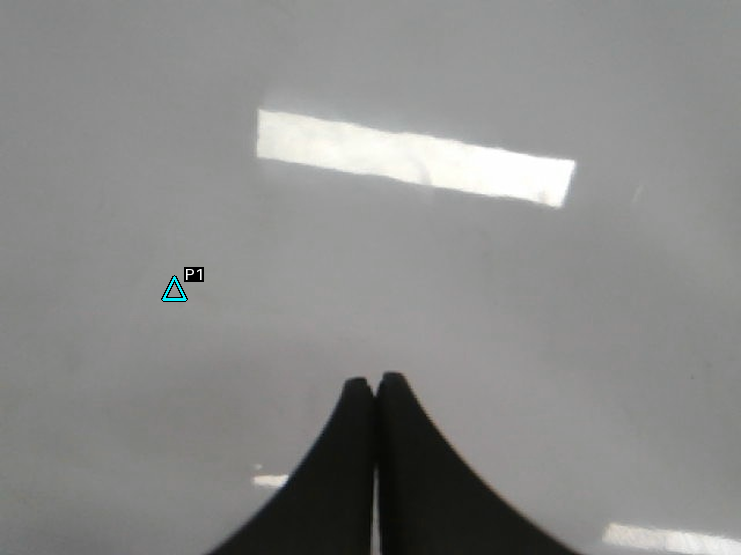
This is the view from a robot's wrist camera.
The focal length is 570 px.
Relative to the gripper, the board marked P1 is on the left.
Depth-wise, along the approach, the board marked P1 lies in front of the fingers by 0.079 metres.
